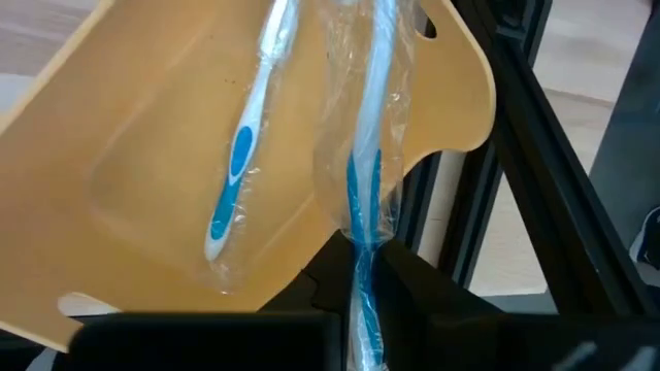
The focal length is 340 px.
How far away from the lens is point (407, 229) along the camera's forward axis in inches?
9.52

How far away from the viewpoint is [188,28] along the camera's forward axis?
17.6 cm

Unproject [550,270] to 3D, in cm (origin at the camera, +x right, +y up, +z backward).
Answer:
(8.5, -3.2, -12.7)

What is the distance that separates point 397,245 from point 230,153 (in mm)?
144

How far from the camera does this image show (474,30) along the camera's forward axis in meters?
0.170

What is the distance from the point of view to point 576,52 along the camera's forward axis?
0.255 m

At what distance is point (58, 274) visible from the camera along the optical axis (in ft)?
0.496

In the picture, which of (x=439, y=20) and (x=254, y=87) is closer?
(x=439, y=20)

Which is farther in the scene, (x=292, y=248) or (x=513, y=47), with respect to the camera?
(x=292, y=248)

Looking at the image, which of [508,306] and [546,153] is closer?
[546,153]

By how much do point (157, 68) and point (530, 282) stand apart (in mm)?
365

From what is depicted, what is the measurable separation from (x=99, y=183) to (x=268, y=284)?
0.384ft

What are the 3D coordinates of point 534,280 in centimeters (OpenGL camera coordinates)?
(20.5, -9.3, -33.0)

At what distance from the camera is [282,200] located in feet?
0.736

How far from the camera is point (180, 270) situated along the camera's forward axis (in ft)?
0.714

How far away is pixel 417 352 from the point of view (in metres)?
0.063

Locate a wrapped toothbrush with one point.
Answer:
(367, 164)

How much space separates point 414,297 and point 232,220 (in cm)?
17.3
